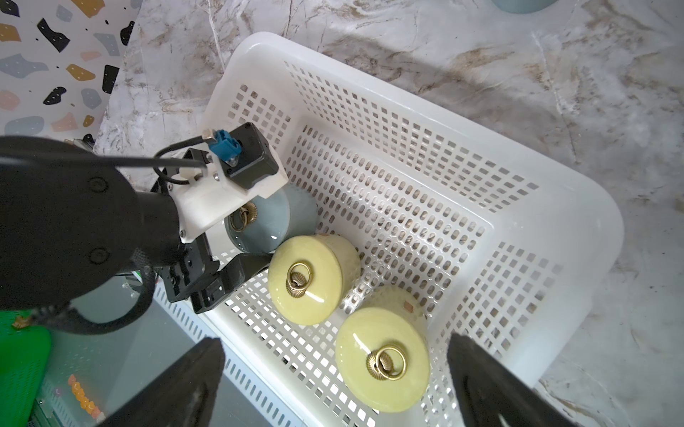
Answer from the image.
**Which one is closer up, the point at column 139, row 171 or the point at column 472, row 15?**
The point at column 472, row 15

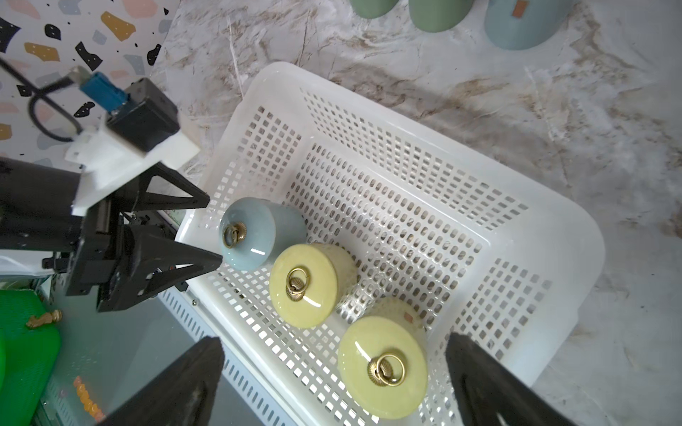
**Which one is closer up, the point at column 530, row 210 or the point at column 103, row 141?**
The point at column 103, row 141

